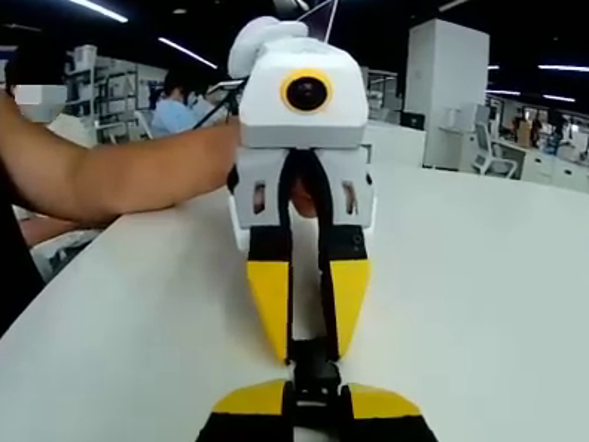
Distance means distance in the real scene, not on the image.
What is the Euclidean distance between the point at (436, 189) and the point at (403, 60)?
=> 572.5 centimetres
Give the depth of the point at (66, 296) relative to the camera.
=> 17.9 centimetres
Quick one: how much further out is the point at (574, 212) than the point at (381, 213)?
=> 7.5 centimetres
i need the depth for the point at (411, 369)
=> 13.3 centimetres
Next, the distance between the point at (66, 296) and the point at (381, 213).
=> 31.8 centimetres
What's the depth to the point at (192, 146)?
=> 31.0 centimetres
